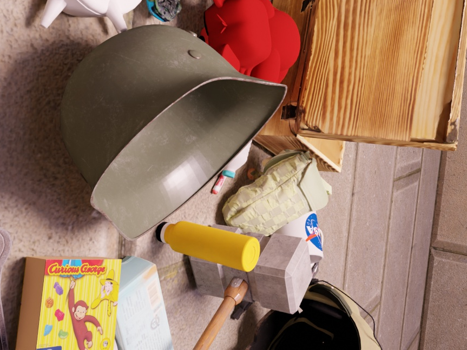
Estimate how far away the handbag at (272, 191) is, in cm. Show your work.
Edges: (225, 223), (318, 170)
Physical size ≈ 18.0 cm
Apparent size = √((318 − 225)² + (223 − 170)²) = 107 px
Focal length ≈ 500 px
Depth = focal length × physical size ÷ apparent size = 500 × 18.0 ÷ 107 = 84.1 cm
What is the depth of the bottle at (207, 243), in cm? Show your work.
Edges: (155, 229), (258, 257)
Physical size ≈ 14.0 cm
Apparent size = √((258 − 155)² + (257 − 229)²) = 107 px
Depth = focal length × physical size ÷ apparent size = 500 × 14.0 ÷ 107 = 65.4 cm
